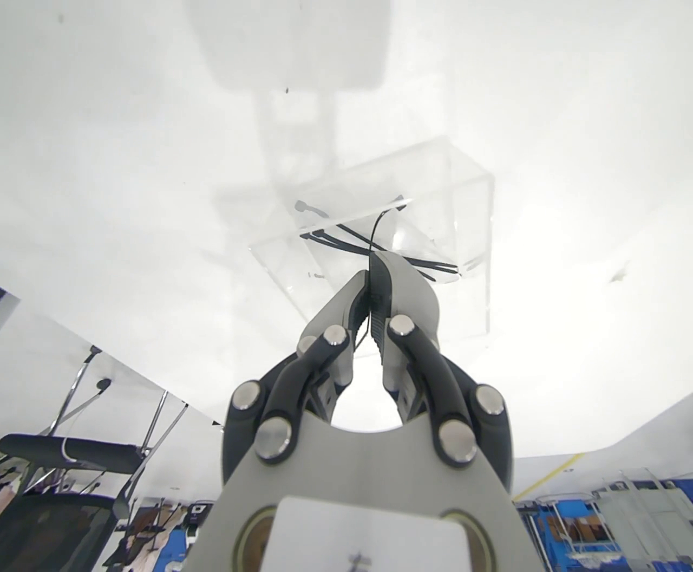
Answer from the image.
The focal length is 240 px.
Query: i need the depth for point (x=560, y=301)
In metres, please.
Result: 0.182
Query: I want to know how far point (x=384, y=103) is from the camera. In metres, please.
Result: 0.101
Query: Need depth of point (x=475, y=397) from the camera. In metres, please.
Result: 0.070
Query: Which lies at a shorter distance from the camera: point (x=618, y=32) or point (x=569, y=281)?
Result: point (x=618, y=32)
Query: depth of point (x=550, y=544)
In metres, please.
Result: 3.458
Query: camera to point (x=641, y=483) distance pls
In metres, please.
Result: 3.210
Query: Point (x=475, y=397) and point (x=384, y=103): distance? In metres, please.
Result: 0.113
